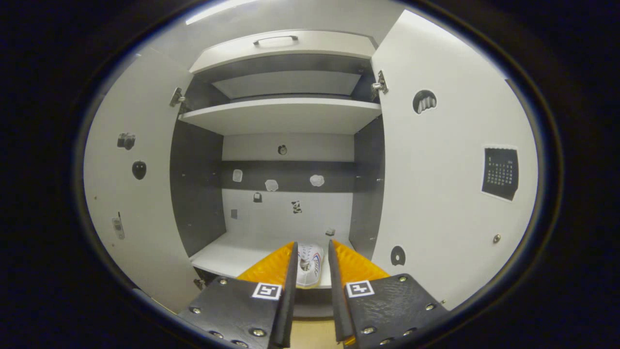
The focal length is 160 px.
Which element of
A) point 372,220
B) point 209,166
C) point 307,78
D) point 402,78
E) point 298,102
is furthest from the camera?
point 209,166

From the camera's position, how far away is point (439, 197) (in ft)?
0.404

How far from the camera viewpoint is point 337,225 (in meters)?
0.549

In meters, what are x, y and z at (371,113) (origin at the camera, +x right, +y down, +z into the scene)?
(0.141, -0.171, 0.309)

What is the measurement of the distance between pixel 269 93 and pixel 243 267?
68.3cm

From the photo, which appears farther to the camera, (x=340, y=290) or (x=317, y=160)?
(x=317, y=160)

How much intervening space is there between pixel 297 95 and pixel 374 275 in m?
0.646

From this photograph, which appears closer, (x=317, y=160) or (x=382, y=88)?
(x=382, y=88)

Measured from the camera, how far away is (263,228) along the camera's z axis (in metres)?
0.547

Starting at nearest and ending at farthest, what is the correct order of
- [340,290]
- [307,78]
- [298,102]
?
[340,290] < [298,102] < [307,78]

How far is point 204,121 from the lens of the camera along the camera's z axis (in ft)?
1.094

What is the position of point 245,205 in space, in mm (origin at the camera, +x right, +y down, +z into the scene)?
(-246, 115, 545)

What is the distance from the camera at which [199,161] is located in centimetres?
39.9

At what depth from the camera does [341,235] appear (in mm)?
550

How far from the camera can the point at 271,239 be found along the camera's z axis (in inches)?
21.10

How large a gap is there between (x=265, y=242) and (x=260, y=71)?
0.640m

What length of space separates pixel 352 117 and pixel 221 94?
50.0cm

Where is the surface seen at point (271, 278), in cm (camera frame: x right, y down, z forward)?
(-2.5, 7.4, 7.9)

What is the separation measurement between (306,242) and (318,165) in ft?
1.081

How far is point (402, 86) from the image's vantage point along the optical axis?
0.170m

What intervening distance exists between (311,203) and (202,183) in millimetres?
388

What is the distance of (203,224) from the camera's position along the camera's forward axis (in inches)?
15.85

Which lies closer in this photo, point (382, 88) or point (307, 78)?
point (382, 88)
